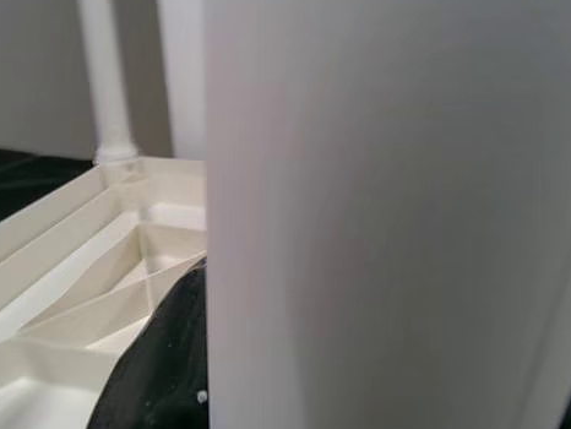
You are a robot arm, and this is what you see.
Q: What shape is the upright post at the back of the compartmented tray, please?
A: Long, straight and rod-like
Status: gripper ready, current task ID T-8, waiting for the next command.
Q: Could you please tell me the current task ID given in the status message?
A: The current task ID is T-8.
Q: Could you check if the white tube at pixel column 409, row 221 is closer to the camera than 0.09 m?
A: yep
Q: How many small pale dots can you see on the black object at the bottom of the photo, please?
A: There is one small pale dot on it.
Q: By what amount is pixel column 139, row 170 deeper than pixel column 192, row 383? [m] Number only.
A: 0.502
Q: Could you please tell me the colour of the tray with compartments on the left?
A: The tray is off-white.
Q: Would pixel column 72, row 233 be farther from the viewpoint than pixel column 347, row 39?
A: yep
